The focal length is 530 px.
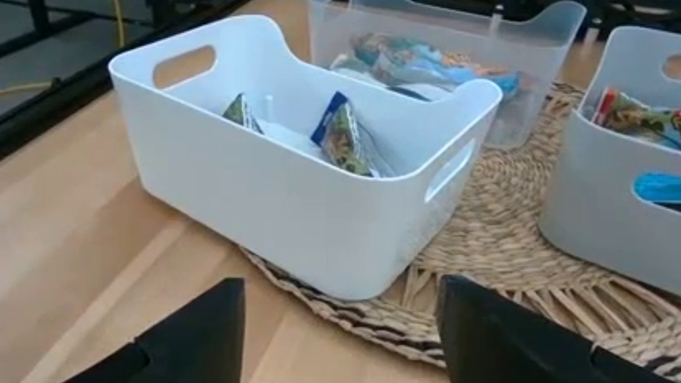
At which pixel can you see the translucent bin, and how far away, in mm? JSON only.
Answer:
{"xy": [339, 22], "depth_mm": 451}

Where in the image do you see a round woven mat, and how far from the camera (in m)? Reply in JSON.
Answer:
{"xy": [504, 227], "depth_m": 0.347}

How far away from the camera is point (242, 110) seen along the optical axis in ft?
1.283

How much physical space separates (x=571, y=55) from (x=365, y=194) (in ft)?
1.617

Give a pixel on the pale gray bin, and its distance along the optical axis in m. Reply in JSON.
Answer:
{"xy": [620, 217], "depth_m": 0.299}

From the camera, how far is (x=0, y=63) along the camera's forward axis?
2611mm

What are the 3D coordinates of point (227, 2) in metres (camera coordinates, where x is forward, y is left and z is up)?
(0.678, 0.146, 0.243)

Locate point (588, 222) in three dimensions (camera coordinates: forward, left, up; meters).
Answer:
(0.311, -0.135, -0.018)

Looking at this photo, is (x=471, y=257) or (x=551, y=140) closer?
(x=471, y=257)

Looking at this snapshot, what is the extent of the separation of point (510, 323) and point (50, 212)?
1.035 feet

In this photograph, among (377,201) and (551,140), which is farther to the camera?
(551,140)

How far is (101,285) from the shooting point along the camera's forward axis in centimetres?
27.3

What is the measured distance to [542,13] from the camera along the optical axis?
0.603 meters

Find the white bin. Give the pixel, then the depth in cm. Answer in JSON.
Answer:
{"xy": [257, 186], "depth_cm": 26.9}

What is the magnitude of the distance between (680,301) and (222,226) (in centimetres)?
25.4

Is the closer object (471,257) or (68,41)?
(471,257)

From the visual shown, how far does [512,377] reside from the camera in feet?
0.244

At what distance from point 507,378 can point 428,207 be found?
0.651 feet

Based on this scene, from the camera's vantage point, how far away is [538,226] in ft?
1.138

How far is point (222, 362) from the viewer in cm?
8.3

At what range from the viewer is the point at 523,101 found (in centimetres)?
42.8
